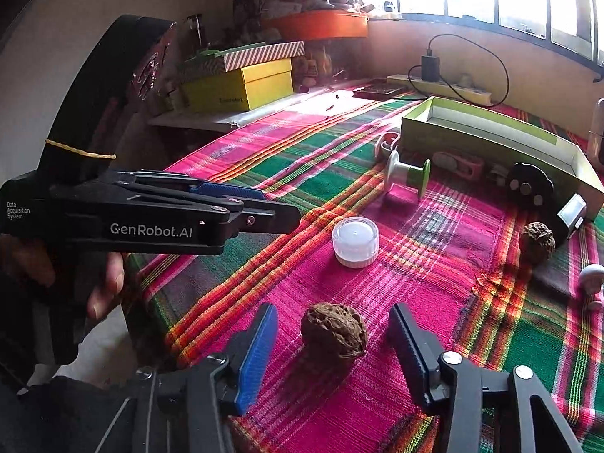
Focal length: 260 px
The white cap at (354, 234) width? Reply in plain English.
I'd put it at 1.0in.
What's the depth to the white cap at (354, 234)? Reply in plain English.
Around 5.8in.
